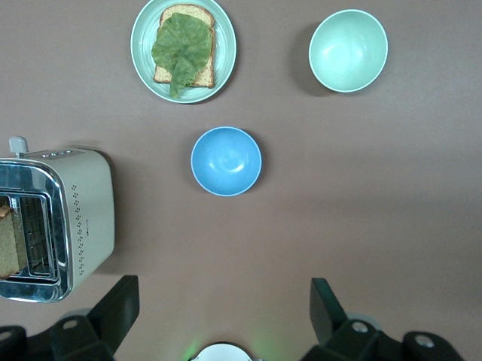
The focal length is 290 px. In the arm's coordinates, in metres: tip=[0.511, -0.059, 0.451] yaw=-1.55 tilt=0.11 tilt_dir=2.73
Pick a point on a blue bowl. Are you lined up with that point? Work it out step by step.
Blue bowl: pixel (227, 154)
Spot straight below the gripper: (247, 175)
Error right in the picture ~ -0.042 m
Error up in the picture ~ 0.041 m
Picture right, in the arm's axes = (cos(yaw), sin(yaw)) = (cos(-1.55), sin(-1.55)) = (0.021, -1.000)
Picture up, in the arm's axes = (-sin(yaw), cos(yaw)) = (1.000, 0.021)
Move = error right * picture right + error up * picture up = -0.042 * (0.021, -1.000) + 0.041 * (1.000, 0.021) = (0.040, 0.043) m
New position = tip + move = (0.511, -0.059) + (0.040, 0.043) = (0.551, -0.016) m
Distance to move = sqrt(0.040**2 + 0.043**2) = 0.059 m
Lined up (within 0.02 m)? 0.059 >= 0.02, so no
